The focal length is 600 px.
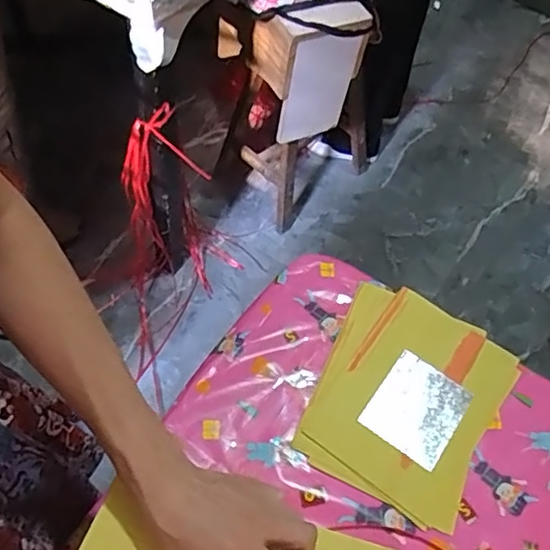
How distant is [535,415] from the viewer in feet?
2.203

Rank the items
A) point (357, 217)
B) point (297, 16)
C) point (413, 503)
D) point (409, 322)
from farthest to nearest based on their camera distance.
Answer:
1. point (357, 217)
2. point (297, 16)
3. point (409, 322)
4. point (413, 503)

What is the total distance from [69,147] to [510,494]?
64.32 inches

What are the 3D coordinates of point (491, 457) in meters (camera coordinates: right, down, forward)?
(0.232, 0.196, 0.650)

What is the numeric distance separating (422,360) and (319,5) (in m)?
0.841

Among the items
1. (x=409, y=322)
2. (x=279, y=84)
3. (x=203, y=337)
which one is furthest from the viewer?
(x=203, y=337)

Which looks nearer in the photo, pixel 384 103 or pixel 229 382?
pixel 229 382

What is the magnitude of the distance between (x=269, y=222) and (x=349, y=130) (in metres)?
0.350

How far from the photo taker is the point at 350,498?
0.616 metres

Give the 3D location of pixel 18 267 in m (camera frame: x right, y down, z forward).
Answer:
(-0.174, -0.005, 0.402)

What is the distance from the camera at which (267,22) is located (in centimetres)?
125.0

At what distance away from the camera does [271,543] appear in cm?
43.2

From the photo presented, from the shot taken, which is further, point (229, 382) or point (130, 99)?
point (130, 99)

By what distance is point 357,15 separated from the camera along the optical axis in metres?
1.240

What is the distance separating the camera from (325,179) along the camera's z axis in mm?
1808

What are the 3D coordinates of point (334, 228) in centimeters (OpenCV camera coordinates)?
(16.9, -13.4, 170.9)

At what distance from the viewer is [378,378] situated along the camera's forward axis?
0.680 meters

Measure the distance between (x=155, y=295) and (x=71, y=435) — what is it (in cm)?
102.8

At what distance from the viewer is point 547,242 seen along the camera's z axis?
5.622ft

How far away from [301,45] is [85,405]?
986mm

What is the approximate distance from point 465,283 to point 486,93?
0.792m

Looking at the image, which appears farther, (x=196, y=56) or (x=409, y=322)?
(x=196, y=56)

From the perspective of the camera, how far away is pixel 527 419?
0.669 metres
